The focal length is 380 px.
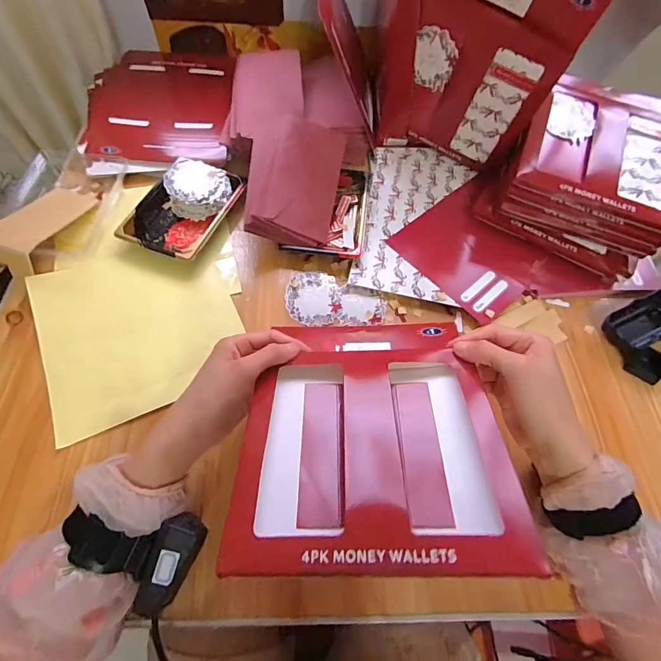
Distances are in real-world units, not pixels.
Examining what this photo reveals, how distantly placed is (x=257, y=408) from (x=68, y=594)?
18.1 centimetres

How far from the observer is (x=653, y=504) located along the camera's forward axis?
1.263 ft

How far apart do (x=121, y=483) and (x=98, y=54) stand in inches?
28.42

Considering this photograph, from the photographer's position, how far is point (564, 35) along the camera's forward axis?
0.414 m

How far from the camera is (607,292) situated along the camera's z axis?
1.673ft

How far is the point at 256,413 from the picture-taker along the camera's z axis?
12.14 inches

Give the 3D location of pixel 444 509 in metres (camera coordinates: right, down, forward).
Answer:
(0.077, 0.121, 0.258)

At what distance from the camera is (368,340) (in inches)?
15.28

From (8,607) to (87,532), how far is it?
0.190 feet

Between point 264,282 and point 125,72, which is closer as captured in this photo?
point 264,282

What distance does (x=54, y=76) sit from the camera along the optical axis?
2.200ft

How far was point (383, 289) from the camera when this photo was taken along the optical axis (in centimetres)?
48.3

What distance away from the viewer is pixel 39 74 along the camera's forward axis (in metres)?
0.650

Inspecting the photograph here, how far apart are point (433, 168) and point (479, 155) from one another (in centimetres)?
6.7

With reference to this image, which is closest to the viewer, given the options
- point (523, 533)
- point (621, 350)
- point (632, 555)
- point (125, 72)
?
point (523, 533)

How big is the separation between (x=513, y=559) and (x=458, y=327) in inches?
11.41

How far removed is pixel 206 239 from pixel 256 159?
12.5 centimetres

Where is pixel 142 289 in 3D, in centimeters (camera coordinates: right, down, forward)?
(-23.8, -5.2, 48.2)

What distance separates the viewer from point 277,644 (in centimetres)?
44.5

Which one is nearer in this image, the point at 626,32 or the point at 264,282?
the point at 264,282

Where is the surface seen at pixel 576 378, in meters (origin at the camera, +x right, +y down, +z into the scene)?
(0.287, 0.057, 0.445)

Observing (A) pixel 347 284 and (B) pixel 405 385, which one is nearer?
(B) pixel 405 385

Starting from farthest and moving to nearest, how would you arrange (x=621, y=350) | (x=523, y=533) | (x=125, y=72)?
(x=125, y=72) → (x=621, y=350) → (x=523, y=533)
